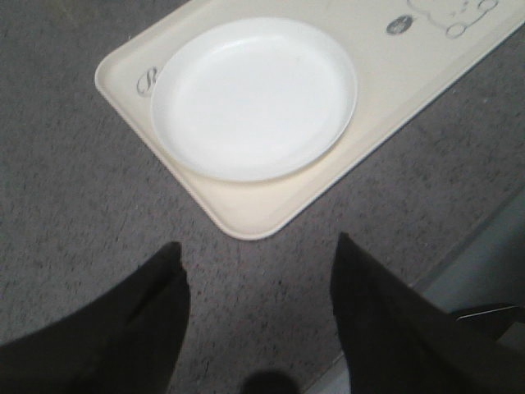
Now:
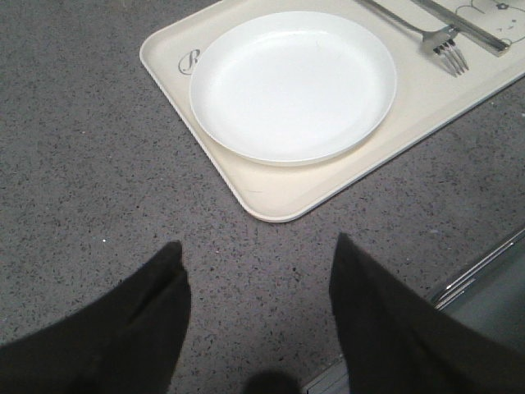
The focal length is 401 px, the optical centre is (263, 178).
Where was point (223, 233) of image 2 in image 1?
[206, 255]
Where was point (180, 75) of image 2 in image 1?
[139, 98]
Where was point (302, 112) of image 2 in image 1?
[269, 121]
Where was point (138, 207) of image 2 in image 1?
[117, 239]
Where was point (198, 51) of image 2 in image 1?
[155, 69]
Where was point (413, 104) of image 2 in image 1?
[377, 101]
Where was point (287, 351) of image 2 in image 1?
[282, 368]
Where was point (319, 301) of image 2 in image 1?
[307, 313]
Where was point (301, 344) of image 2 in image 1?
[295, 359]
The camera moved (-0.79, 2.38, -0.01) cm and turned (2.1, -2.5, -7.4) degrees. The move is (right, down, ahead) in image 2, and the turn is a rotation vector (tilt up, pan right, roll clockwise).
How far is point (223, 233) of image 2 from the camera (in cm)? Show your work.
Match in image 1: (206, 255)
Lens distortion: small
Without the rotation = (206, 255) rotated by (-2.1, 2.5, 7.4) degrees = (213, 263)
Disparity in y = 263 - 233 = 30 px
Pixels from centre = 263 - 178 = 85 px
Depth = (focal length * move down - pixels from centre * move ahead) / disparity = (401 * 2.38 - 85 * (-0.01)) / 30 = (954.38 - (-0.85)) / 30 = 955.23 / 30 = 31.8 cm
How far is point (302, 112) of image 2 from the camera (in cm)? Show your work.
Match in image 1: (269, 121)
Lens distortion: small
Without the rotation = (269, 121) rotated by (-2.1, 2.5, 7.4) degrees = (293, 138)
Disparity in y = 138 - 112 = 26 px
Pixels from centre = 138 - 178 = -40 px
Depth = (focal length * move down - pixels from centre * move ahead) / disparity = (401 * 2.38 - (-40) * (-0.01)) / 26 = (954.38 - 0.4) / 26 = 953.98 / 26 = 36.7 cm
